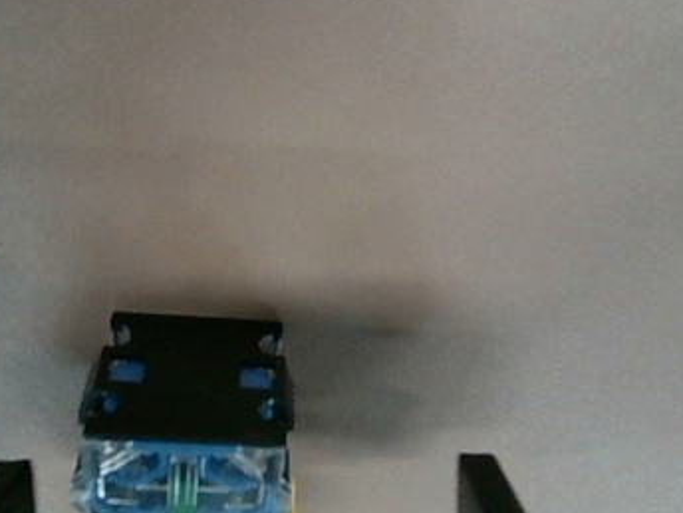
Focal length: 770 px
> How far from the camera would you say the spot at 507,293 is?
Along the camera's viewing axis, the spot at 507,293 is 14.7 centimeters out.
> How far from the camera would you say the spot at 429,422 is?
Along the camera's viewing axis, the spot at 429,422 is 17.0 centimeters out.
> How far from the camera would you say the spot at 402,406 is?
Along the camera's viewing axis, the spot at 402,406 is 16.6 centimeters out.
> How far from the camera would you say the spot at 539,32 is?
Along the camera's viewing axis, the spot at 539,32 is 11.3 centimeters out.
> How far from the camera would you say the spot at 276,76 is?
Along the camera's viewing axis, the spot at 276,76 is 11.4 centimeters out.
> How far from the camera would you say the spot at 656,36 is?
Along the camera's viewing axis, the spot at 656,36 is 11.6 centimeters out.
